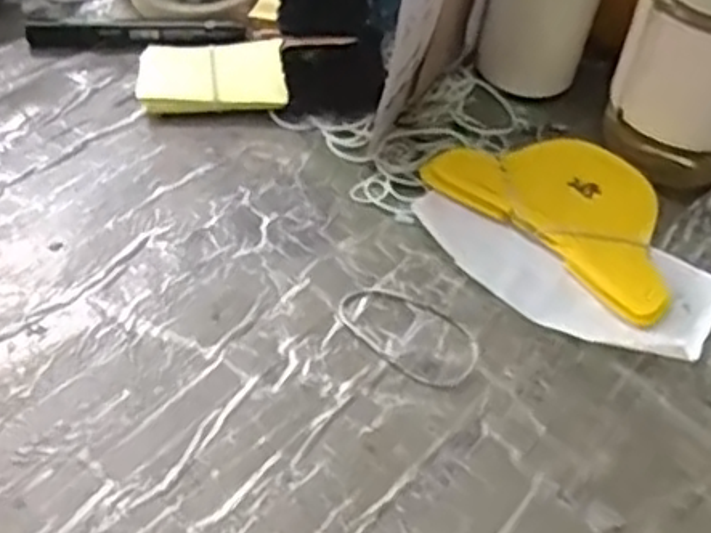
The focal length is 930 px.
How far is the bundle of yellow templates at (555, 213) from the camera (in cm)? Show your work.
Edge pixels: (434, 155), (666, 312)
Physical size ≈ 15.6 cm
Size in pixels = √((666 - 434)² + (312 - 155)²) = 280 px
Depth = focal length · physical size / size in pixels = 930 · 15.6 / 280 = 51.8 cm
